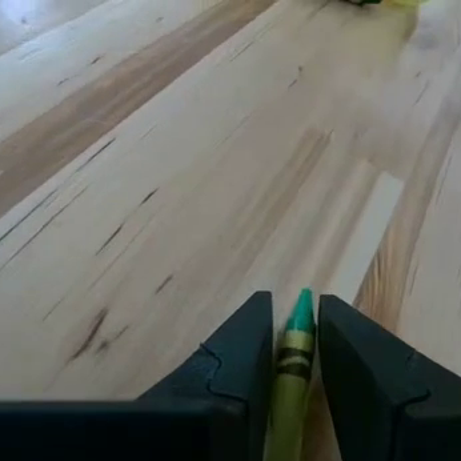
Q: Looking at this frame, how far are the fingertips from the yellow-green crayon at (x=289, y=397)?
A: The fingertips are 3.2cm from the yellow-green crayon at (x=289, y=397).
